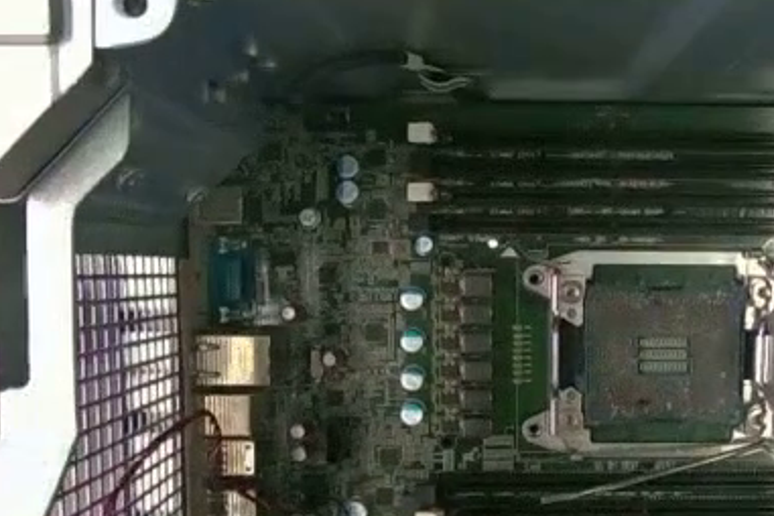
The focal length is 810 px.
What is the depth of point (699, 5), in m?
0.158
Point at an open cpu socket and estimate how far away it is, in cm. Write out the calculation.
Position in the image: (663, 350)
Endpoints: (660, 252), (660, 454)
Size in pixels = 454 - 252 = 202 px
Real size: about 7.5 cm
Depth = focal length * real size / size in pixels = 810 * 7.5 / 202 = 30.1 cm
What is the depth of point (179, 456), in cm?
25.9
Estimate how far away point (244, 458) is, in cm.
28.3
